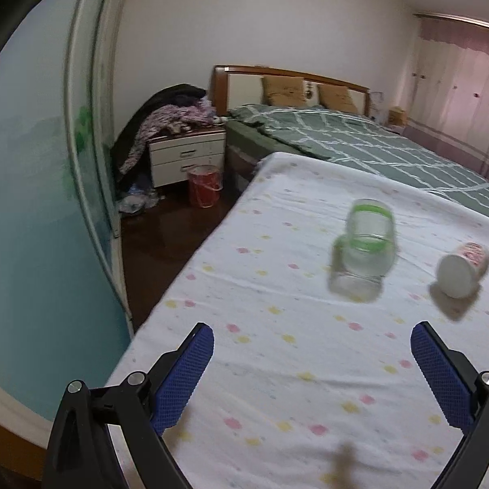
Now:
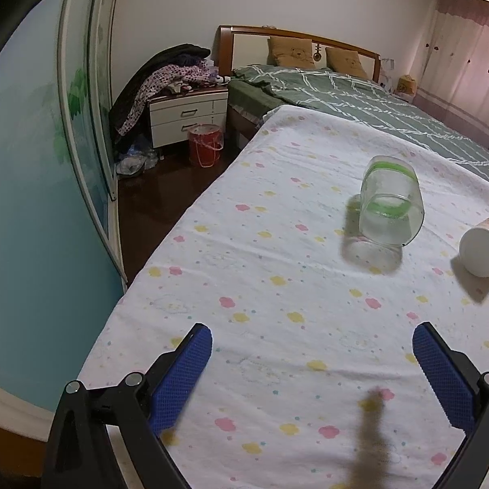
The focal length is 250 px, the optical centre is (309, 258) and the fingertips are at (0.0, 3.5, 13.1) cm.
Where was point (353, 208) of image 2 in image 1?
[338, 247]
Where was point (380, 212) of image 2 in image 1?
[362, 249]
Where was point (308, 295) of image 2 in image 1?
[299, 320]
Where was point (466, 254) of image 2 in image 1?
[442, 279]
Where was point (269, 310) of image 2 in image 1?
[266, 333]
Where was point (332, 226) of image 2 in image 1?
[319, 264]
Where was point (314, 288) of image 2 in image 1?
[304, 315]
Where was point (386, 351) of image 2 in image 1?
[367, 364]
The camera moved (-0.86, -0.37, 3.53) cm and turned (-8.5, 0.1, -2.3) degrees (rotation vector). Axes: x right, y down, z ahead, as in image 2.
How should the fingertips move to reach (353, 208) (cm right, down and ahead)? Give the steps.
Match in image 1: (338, 247)
Lens distortion: small
Corrected for the turn = (338, 247) rotated by (8.5, -0.1, 2.3) degrees = (339, 211)
Disparity in x = 339 - 353 = -14 px
Pixels from centre = 339 - 309 = 30 px
Depth = (focal length × move right - pixels from centre × move ahead) / disparity = (250 × (-0.86) - 30 × 3.53) / (-14) = (-215 - 105.9) / (-14) = -320.9 / (-14) = 22.9 cm
Right of the camera = (x - centre x) × depth / focal length = (353 - 309) × 22.9 / 250 = 4.0 cm
Down from the camera = (y - centre y) × depth / focal length = (208 - 258) × 22.9 / 250 = -4.6 cm
From the fingertips = (right, down, depth) - fingertips = (4.0, -4.6, 22.9) - (0.0, 3.5, 13.1) = (4.0, -8.1, 9.8) cm
Between the fingers? no
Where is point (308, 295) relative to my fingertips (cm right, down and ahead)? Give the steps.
Match in image 1: (299, 320)
Lens distortion: too large to triangulate
Estimated depth ≈ 15.7 cm
Right of the camera = (x - centre x) × depth / focal length = (308 - 309) × 15.7 / 250 = -0.1 cm
Down from the camera = (y - centre y) × depth / focal length = (295 - 258) × 15.7 / 250 = 2.3 cm
From the fingertips = (right, down, depth) - fingertips = (-0.1, 2.3, 15.7) - (0.0, 3.5, 13.1) = (-0.1, -1.2, 2.6) cm
Between the fingers? no
